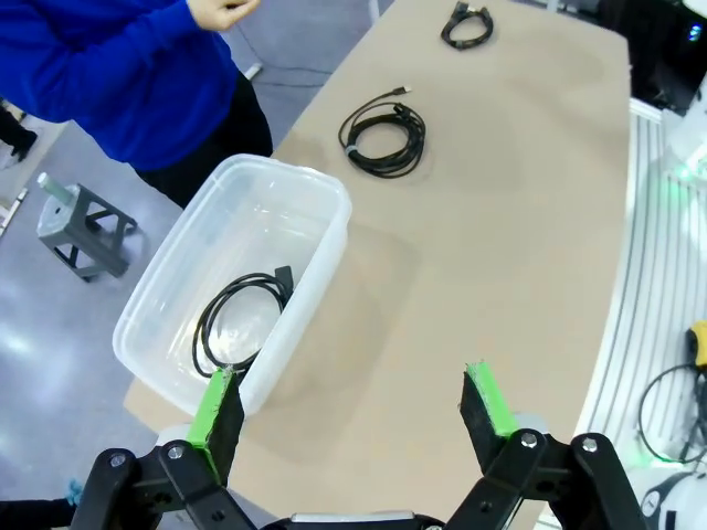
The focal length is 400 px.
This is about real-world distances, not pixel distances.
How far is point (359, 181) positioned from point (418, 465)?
0.428 m

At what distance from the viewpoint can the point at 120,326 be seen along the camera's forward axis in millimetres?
459

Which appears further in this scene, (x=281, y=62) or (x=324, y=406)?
(x=281, y=62)

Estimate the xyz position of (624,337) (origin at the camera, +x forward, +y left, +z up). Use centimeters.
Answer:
(59.3, -48.7, -11.4)

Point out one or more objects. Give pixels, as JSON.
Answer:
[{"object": "clear bin", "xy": [333, 236]}]

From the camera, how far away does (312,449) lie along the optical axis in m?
0.472

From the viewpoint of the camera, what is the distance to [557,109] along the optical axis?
0.637 m

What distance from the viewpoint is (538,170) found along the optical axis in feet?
1.931

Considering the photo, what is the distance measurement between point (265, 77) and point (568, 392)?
2.320 meters

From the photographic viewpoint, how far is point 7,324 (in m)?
1.795

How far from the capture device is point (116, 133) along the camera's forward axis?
0.643 metres

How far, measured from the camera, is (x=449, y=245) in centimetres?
55.9

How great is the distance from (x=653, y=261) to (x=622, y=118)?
0.287m

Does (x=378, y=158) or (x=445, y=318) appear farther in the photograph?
(x=378, y=158)

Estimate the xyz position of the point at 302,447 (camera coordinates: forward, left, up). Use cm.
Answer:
(47.5, 6.3, -22.2)

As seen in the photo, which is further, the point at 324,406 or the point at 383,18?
the point at 383,18

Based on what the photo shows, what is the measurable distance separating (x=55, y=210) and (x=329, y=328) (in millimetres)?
1641

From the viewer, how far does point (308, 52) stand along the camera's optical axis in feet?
7.280
